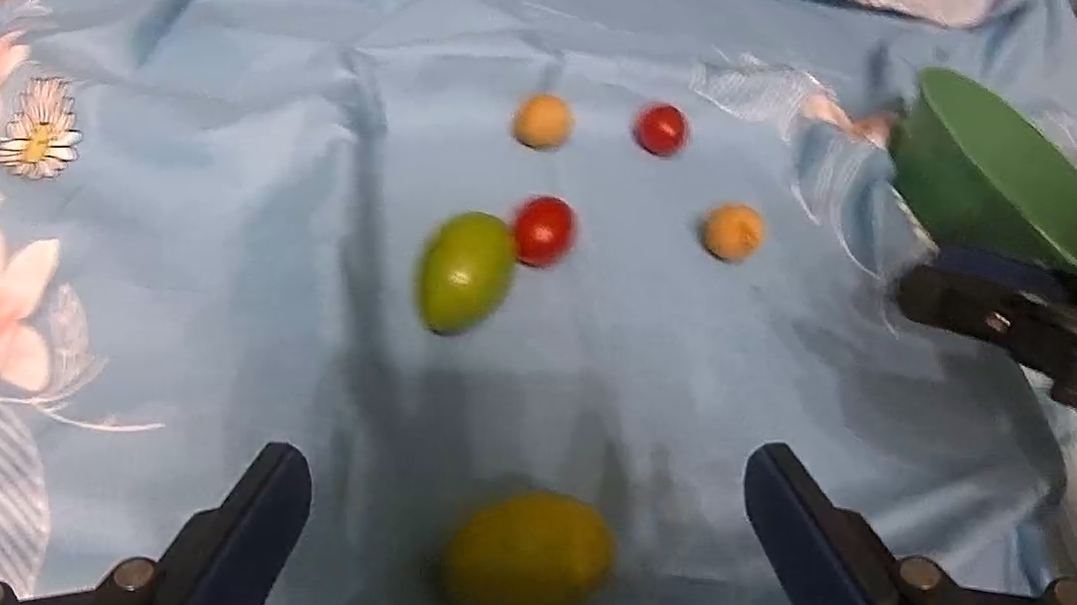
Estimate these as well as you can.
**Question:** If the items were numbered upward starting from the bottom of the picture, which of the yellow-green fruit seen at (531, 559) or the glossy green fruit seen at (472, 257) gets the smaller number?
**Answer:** the yellow-green fruit

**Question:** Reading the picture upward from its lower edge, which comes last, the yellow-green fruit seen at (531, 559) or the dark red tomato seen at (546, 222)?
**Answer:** the dark red tomato

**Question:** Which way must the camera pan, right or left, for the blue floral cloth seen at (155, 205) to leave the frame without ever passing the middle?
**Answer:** right

